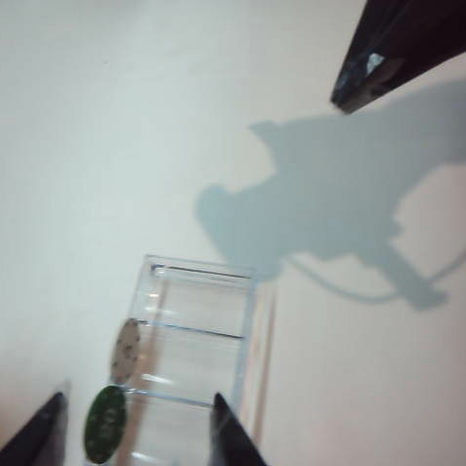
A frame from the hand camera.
Is the green chip beyond where the jaws end up after a 7in advance along their pointing direction? (Y/N)
=> N.
Where is the green chip left-right relative to the gripper fingers, and how far? Give it in inches. Just the number. Positive means right.
=> -1.2
